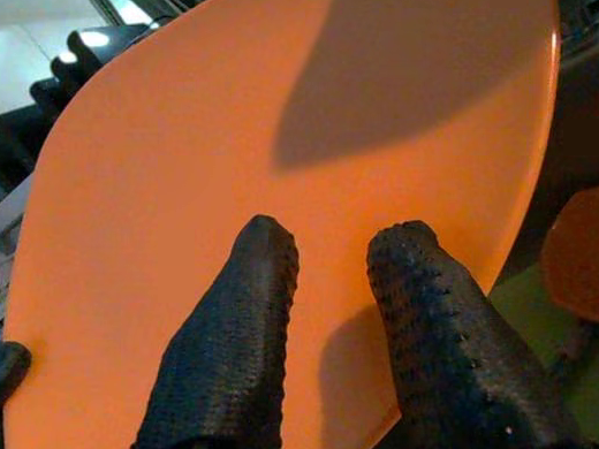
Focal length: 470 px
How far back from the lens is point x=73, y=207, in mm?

~226 mm

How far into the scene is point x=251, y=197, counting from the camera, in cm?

~17.4 cm

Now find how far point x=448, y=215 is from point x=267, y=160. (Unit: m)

~0.084 m

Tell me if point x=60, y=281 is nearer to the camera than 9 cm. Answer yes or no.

no

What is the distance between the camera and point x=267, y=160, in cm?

~18.0 cm

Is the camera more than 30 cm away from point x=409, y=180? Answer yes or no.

no

